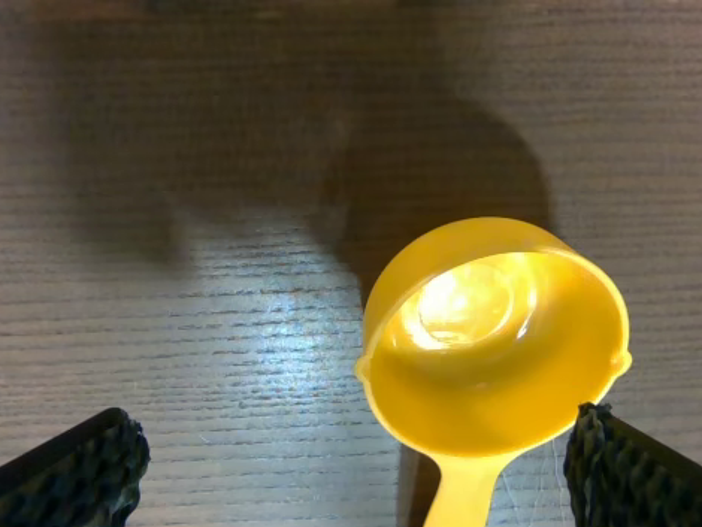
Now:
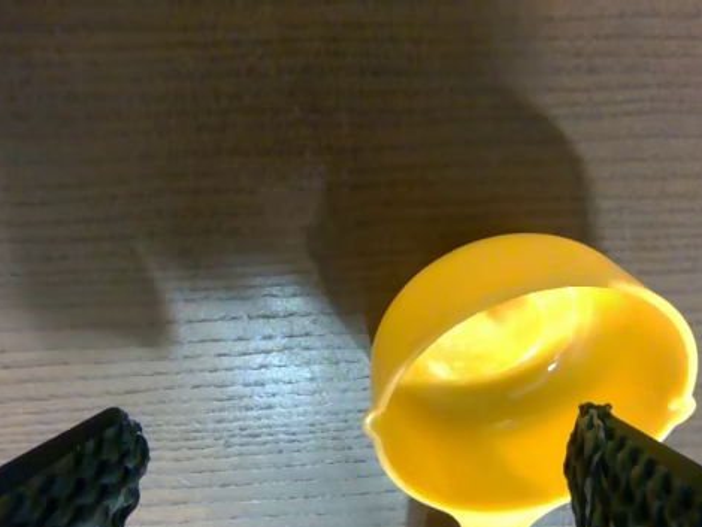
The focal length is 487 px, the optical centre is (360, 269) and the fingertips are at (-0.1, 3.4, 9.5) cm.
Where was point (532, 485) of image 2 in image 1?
[502, 438]
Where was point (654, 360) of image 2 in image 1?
[597, 322]
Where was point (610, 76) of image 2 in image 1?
[558, 92]
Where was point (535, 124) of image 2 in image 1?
[498, 131]
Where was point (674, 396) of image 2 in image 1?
[614, 351]
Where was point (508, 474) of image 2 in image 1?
[482, 427]
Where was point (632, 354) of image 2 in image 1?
[582, 320]
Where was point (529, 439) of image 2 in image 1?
[501, 400]
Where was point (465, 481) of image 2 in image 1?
[445, 431]
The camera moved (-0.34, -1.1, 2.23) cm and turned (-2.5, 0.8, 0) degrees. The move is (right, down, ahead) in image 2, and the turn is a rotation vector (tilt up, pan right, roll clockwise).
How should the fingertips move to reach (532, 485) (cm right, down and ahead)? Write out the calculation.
Same point in image 1: (502, 438)
Lens distortion: small
Corrected for the turn = (502, 438) rotated by (2.5, -0.8, 0) degrees = (493, 414)
Parallax in y = 414 - 485 = -71 px
Pixels from centre = 414 - 269 = 145 px
Depth = (focal length · move down - pixels from centre · move ahead) / parallax = (487 · (-1.1) - 145 · 2.23) / (-71) = (-535.7 - 323.35) / (-71) = -859.05 / (-71) = 12.1 cm
Right of the camera = (x - centre x) · depth / focal length = (532 - 360) · 12.1 / 487 = 4.3 cm
Down from the camera = (y - centre y) · depth / focal length = (485 - 269) · 12.1 / 487 = 5.4 cm
From the fingertips = (right, down, depth) - fingertips = (4.3, 5.4, 12.1) - (-0.1, 3.4, 9.5) = (4.4, 2.0, 2.6) cm
Would the fingertips close on that exact spot? no
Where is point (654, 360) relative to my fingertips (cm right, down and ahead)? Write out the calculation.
Same point in image 1: (597, 322)
Lens distortion: small
Corrected for the turn = (597, 322) rotated by (2.5, -0.8, 0) degrees = (588, 300)
Parallax in x = 588 - 654 = -66 px
Pixels from centre = 588 - 360 = 228 px
Depth = (focal length · move right - pixels from centre · move ahead) / parallax = (487 · (-0.34) - 228 · 2.23) / (-66) = (-165.58 - 508.44) / (-66) = -674.02 / (-66) = 10.2 cm
Right of the camera = (x - centre x) · depth / focal length = (654 - 360) · 10.2 / 487 = 6.2 cm
Down from the camera = (y - centre y) · depth / focal length = (360 - 269) · 10.2 / 487 = 1.9 cm
From the fingertips = (right, down, depth) - fingertips = (6.2, 1.9, 10.2) - (-0.1, 3.4, 9.5) = (6.3, -1.5, 0.7) cm
Would the fingertips close on that exact spot? no
